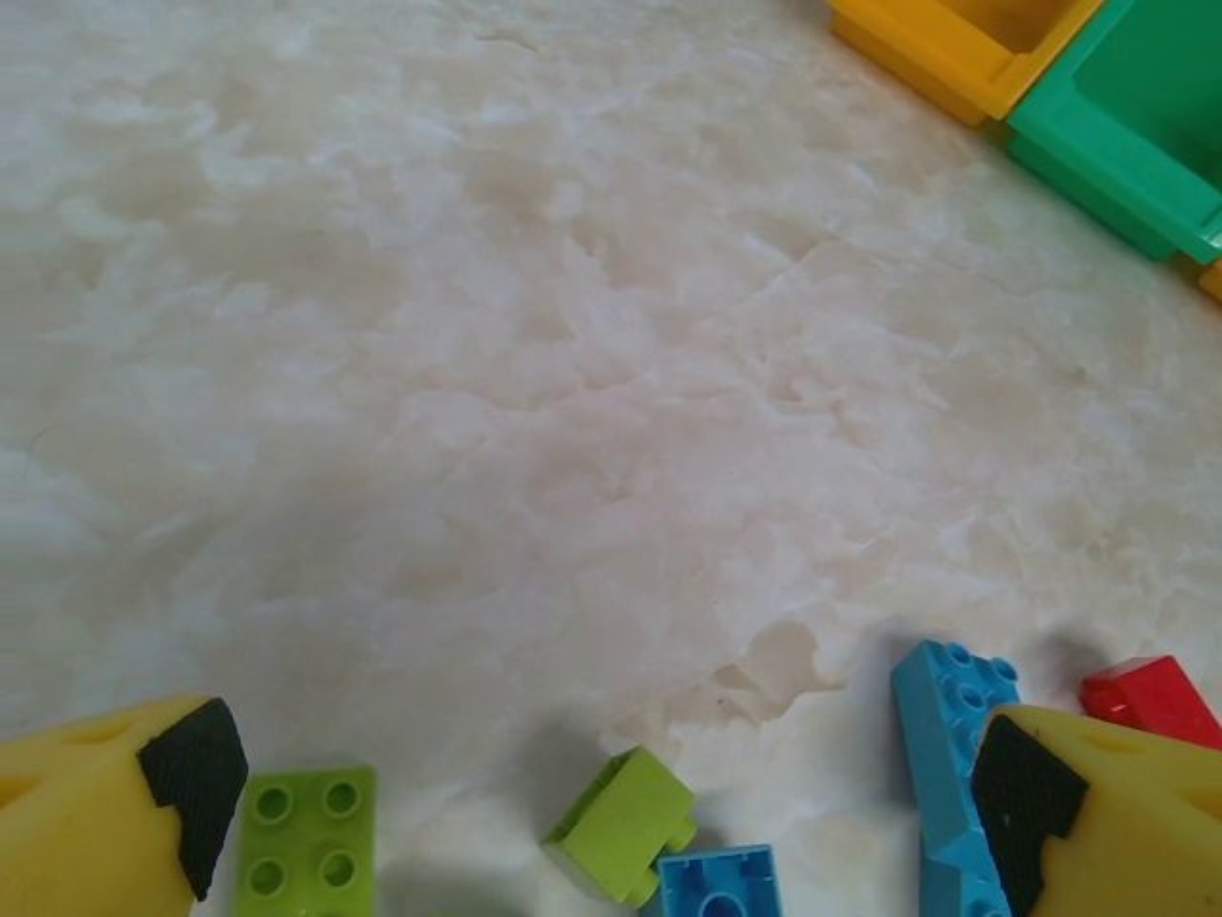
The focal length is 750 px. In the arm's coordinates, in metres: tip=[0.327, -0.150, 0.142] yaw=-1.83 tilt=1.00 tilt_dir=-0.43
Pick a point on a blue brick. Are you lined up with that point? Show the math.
Blue brick: at (722, 883)
Where the gripper would land if lowered straight down: (478, 823)
Gap right in the image ≈ 0.062 m
Gap up in the image ≈ -0.014 m
Image right, in the arm's axes = (cos(yaw), sin(yaw)) = (cos(-1.83), sin(-1.83)) = (-0.256, -0.967)
Image up, in the arm's axes = (-sin(yaw), cos(yaw)) = (0.967, -0.256)
Move = gap right · image right + gap up · image up = 0.062 · (-0.256, -0.967) + (-0.014) · (0.967, -0.256) = (-0.029, -0.056) m
Goal = tip + move = (0.327, -0.150) + (-0.029, -0.056) = (0.298, -0.206) m
Length of the move = √((-0.029)² + (-0.056)²) = 0.063 m
Lined up (within 0.02 m)? 0.063 ≥ 0.02, so no
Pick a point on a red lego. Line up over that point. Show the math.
Red lego: at (1148, 696)
Where the gripper would land if lowered straight down: (478, 823)
Gap right in the image ≈ 0.206 m
Gap up in the image ≈ 0.040 m
Image right, in the arm's axes = (cos(yaw), sin(yaw)) = (cos(-1.83), sin(-1.83)) = (-0.256, -0.967)
Image up, in the arm's axes = (-sin(yaw), cos(yaw)) = (0.967, -0.256)
Move = gap right · image right + gap up · image up = 0.206 · (-0.256, -0.967) + 0.040 · (0.967, -0.256) = (-0.014, -0.209) m
Goal = tip + move = (0.327, -0.150) + (-0.014, -0.209) = (0.313, -0.359) m
Length of the move = √((-0.014)² + (-0.209)²) = 0.209 m
Already lined up (within 0.02 m)? 0.209 ≥ 0.02, so no
